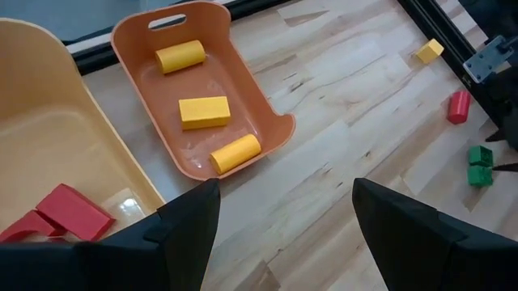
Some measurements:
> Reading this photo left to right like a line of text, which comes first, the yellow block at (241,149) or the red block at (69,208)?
the red block
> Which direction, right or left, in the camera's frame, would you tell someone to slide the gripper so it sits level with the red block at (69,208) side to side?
left
